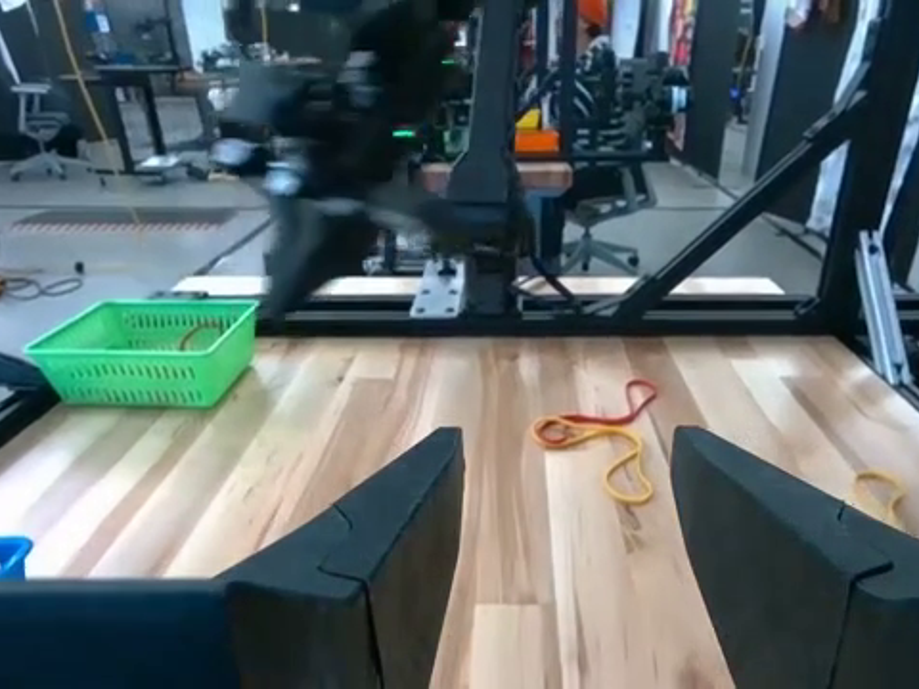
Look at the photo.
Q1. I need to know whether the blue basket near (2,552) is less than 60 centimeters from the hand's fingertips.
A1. Yes.

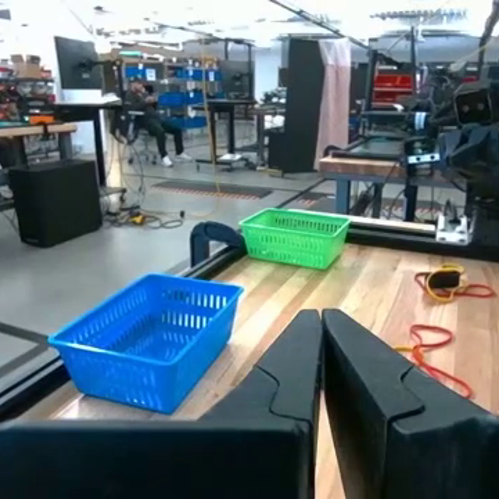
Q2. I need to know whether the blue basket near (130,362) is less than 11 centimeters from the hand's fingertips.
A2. No.

